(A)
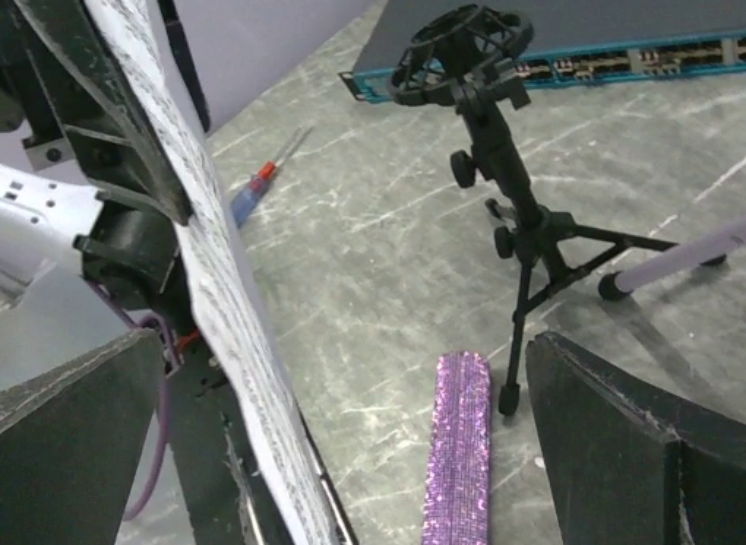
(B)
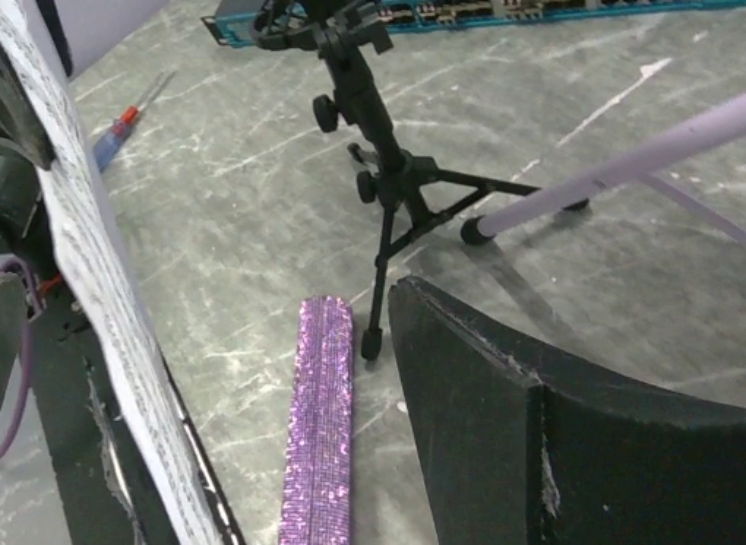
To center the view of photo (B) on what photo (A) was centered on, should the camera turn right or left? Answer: Left.
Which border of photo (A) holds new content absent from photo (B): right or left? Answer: Left.
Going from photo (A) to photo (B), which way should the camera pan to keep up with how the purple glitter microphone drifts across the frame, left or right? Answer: Left.
